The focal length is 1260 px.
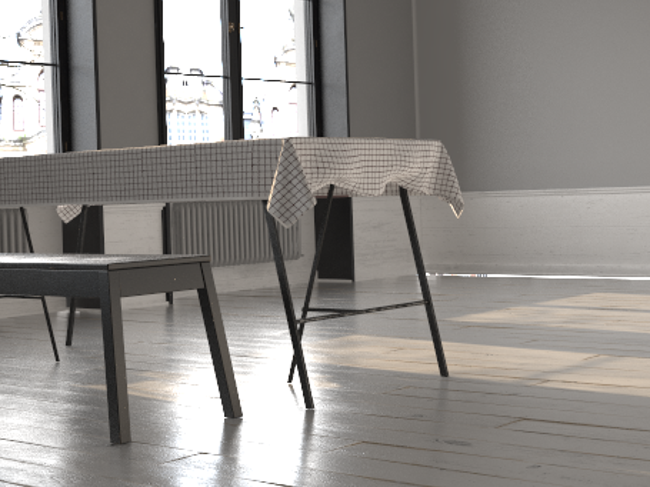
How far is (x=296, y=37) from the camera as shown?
901cm

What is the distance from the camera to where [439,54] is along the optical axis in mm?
9321

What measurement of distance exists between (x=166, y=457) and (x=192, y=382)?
1222 mm

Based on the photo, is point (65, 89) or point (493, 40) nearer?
point (65, 89)

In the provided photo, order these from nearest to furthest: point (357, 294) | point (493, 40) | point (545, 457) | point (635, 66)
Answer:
point (545, 457) < point (357, 294) < point (635, 66) < point (493, 40)

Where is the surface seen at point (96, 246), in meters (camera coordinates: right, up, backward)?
(-1.27, -0.02, -6.98)

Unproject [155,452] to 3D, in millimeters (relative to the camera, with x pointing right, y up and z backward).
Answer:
(-417, -511, -3095)

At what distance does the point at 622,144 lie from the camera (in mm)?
8485

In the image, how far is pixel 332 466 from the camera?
2.89 meters

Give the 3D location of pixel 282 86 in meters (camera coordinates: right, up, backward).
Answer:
(-1.92, 7.02, -56.22)

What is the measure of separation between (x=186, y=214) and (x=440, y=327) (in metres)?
2.56

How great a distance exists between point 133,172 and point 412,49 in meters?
5.71

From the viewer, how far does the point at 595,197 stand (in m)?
8.62

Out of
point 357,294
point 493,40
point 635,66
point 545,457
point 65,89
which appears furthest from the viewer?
point 493,40

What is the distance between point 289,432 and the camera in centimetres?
332

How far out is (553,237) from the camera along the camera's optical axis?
882cm

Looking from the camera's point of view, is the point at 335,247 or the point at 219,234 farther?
the point at 335,247

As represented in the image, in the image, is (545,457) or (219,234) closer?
(545,457)

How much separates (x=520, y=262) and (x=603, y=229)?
2.21ft

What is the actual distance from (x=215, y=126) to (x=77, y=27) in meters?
46.0

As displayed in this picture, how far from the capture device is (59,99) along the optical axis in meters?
7.02

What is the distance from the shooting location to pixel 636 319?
5849mm

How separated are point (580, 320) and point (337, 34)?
357 centimetres
